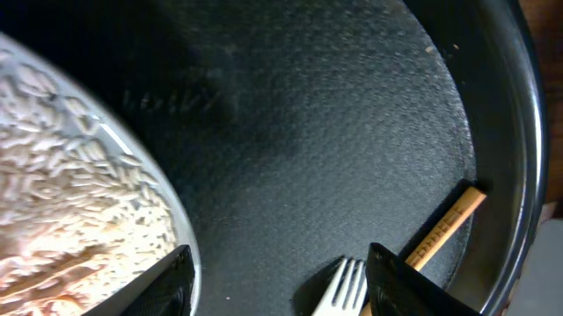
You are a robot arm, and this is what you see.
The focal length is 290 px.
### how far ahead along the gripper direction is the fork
0.03 meters.

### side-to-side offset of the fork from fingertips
Right 0.03 meters.

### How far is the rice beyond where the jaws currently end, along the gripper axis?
0.01 meters.

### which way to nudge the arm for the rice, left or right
Left.

